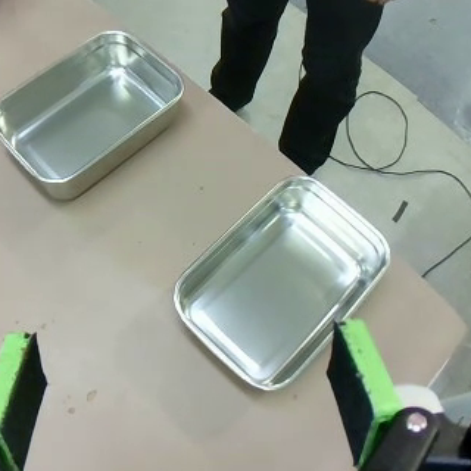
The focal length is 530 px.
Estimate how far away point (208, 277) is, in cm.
49.7
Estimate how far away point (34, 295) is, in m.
0.493
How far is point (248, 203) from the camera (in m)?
0.541
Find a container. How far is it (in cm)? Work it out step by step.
Position in the image: (87, 112)
Edge pixels: (19, 163), (157, 57)
Apparent size = sqrt((157 - 19)^2 + (163 - 57)^2) = 174 px
Actual size ≈ 19.1 cm
Distance from the camera = focal length * actual size / apparent size = 530 * 19.1 / 174 = 58.2 cm
